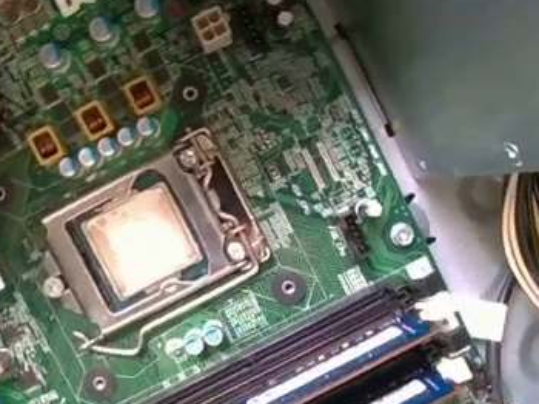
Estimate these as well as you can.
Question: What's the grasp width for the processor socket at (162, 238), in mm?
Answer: 68

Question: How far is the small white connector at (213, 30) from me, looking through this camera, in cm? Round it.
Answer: 19

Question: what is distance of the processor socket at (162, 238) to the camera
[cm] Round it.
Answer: 21

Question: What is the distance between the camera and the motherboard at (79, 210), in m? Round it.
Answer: 0.21

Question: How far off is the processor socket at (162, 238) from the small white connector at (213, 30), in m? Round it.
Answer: 0.07

